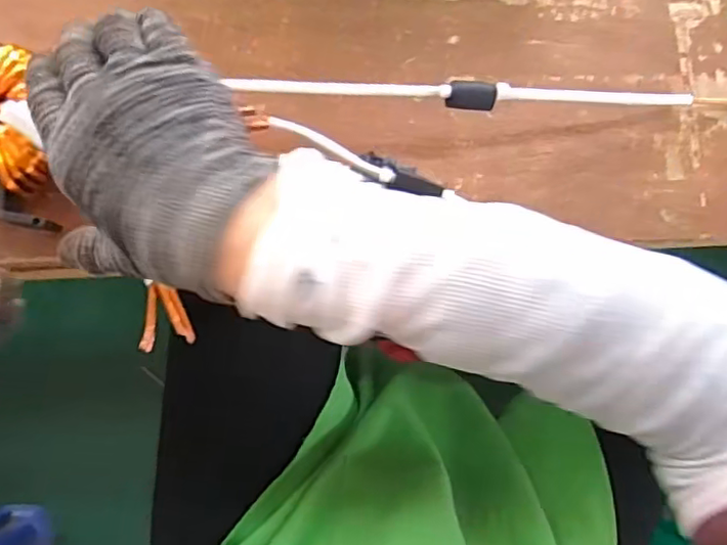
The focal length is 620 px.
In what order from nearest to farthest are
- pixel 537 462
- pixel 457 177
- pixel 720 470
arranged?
pixel 720 470 < pixel 457 177 < pixel 537 462

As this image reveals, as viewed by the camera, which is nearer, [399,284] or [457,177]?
[399,284]

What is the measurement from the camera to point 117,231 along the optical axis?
0.260 meters

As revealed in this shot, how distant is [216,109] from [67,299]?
37.73 inches

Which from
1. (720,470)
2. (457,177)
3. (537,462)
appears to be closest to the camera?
(720,470)

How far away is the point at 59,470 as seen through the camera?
43.78 inches

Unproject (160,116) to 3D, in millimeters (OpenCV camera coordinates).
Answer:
(-83, -65, 256)

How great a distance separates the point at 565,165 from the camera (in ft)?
1.417

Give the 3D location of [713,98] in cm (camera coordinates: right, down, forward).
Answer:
(25.3, -12.6, 44.2)

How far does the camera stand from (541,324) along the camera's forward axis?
0.774ft

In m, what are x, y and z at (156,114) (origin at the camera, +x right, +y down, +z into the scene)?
(-0.085, -0.066, 0.256)

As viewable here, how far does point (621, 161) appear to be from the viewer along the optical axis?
0.436 meters

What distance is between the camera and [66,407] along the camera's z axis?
1116 millimetres

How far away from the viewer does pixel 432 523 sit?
48.0 cm

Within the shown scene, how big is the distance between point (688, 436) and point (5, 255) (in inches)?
15.73

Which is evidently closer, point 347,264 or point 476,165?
point 347,264

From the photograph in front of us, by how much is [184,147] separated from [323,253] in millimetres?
74

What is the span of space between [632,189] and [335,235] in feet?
0.933

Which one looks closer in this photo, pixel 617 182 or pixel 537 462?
pixel 617 182

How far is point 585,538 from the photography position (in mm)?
534

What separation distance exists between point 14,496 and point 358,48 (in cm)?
104.1

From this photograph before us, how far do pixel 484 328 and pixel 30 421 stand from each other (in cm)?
109.8

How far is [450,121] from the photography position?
1.420 feet
